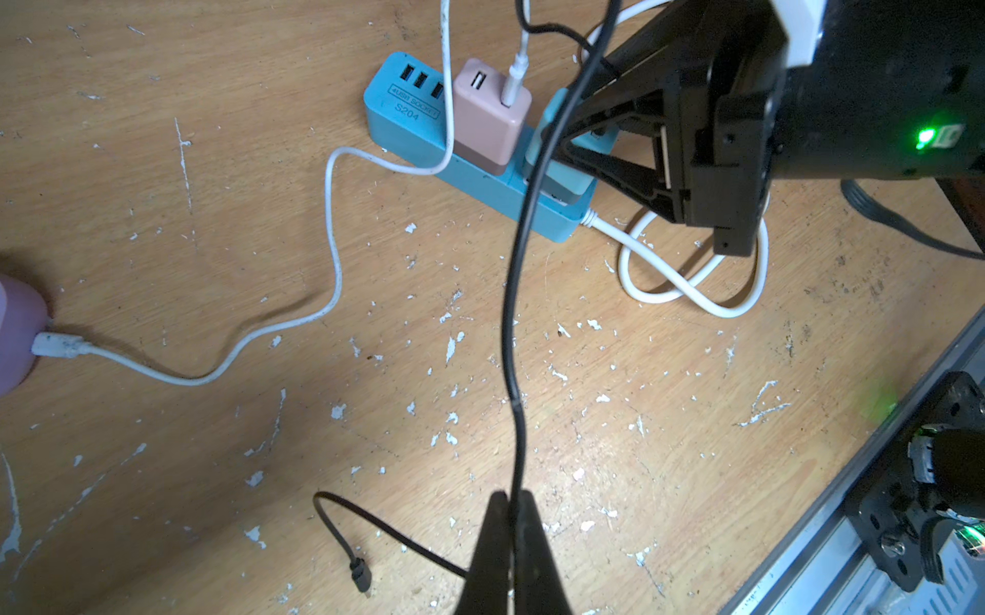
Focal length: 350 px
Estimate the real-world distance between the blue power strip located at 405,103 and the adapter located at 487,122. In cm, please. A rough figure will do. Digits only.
7

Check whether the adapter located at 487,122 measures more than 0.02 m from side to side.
yes

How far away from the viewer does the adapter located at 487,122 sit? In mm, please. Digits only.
186

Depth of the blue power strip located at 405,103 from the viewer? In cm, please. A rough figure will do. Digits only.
21

